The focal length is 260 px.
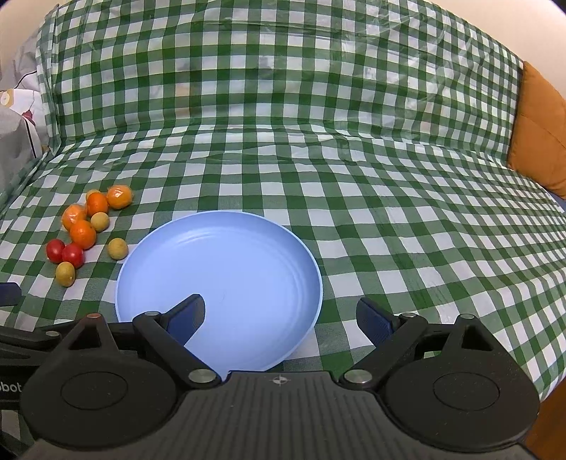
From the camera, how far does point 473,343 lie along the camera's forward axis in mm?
68

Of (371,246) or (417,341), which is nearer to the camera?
(417,341)

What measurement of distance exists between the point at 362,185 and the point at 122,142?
1.641ft

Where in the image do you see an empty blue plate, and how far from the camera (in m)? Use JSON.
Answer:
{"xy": [226, 276], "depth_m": 0.269}

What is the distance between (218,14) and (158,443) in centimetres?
63.7

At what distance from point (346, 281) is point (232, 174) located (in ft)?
0.810

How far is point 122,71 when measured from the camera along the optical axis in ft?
1.397

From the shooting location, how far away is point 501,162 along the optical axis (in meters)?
0.647

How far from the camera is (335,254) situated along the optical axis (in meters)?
0.313

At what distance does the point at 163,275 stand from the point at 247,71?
466 millimetres

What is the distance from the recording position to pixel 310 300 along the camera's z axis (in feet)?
0.791

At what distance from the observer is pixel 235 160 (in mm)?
438

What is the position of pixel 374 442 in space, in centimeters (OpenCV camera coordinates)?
(1.7, 3.8, 3.5)

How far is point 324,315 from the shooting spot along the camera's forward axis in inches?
9.72

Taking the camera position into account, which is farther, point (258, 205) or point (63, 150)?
point (63, 150)

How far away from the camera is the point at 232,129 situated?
20.30 inches

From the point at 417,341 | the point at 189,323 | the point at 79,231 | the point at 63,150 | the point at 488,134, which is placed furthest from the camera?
the point at 488,134

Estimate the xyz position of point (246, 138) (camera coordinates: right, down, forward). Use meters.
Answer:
(-0.068, -0.194, 0.493)

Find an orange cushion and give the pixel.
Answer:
[541,131]

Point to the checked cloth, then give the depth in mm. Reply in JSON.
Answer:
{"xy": [389, 219], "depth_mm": 367}
